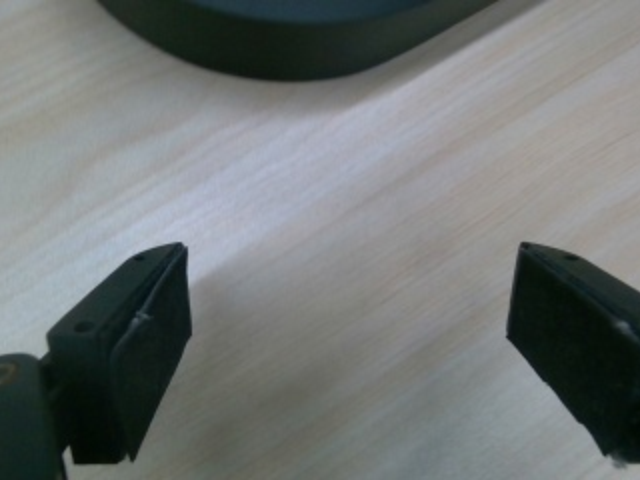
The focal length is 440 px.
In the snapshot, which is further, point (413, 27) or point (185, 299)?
point (413, 27)

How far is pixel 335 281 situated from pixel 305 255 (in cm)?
1.2

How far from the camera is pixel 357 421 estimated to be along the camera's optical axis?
0.12 meters

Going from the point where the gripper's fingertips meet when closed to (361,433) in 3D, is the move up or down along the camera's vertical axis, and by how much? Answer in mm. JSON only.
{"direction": "down", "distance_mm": 48}

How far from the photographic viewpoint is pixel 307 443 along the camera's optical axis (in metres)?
0.12

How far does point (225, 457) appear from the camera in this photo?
11.7cm

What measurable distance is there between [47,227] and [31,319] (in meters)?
0.03

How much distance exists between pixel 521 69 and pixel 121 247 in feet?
0.46

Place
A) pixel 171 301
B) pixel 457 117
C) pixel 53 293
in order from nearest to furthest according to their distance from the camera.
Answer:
pixel 171 301
pixel 53 293
pixel 457 117

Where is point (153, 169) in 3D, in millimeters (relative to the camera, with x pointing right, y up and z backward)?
(-48, 20, -124)

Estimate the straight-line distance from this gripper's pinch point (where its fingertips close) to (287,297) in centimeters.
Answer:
2.2

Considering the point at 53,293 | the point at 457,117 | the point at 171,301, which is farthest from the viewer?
the point at 457,117

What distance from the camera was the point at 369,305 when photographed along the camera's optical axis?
12.9 cm

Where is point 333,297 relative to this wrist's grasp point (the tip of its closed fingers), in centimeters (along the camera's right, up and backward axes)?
(-0.3, -0.9, -1.4)

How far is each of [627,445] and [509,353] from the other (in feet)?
0.22

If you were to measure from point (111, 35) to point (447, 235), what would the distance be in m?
0.12

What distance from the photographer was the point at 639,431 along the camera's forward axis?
0.07 m

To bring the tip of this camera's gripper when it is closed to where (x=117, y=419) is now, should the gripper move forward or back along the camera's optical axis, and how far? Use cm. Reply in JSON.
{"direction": "back", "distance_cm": 4.9}

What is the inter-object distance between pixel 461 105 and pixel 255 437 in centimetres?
12.0

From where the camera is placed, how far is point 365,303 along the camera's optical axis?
12.9cm

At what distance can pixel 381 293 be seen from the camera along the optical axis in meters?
0.13

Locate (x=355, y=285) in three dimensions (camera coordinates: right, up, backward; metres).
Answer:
(0.010, -0.013, -0.129)

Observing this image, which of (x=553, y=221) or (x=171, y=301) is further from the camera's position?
(x=553, y=221)

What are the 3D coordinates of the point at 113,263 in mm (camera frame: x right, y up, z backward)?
(-57, -6, -119)

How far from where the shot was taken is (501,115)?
14.5 centimetres

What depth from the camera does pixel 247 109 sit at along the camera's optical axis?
0.430ft

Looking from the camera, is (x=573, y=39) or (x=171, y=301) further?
(x=573, y=39)
